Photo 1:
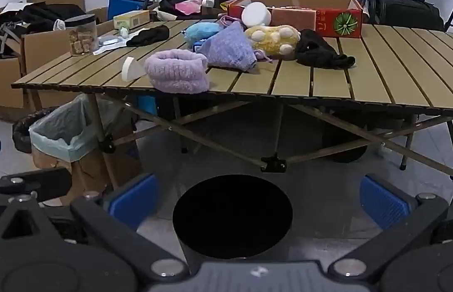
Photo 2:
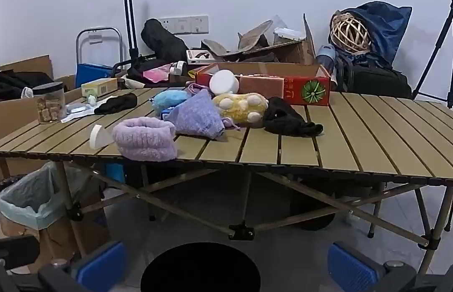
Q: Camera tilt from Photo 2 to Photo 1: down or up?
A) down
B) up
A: A)
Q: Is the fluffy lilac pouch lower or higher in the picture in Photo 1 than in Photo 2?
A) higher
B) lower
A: A)
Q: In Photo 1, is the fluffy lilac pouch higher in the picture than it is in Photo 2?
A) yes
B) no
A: A)
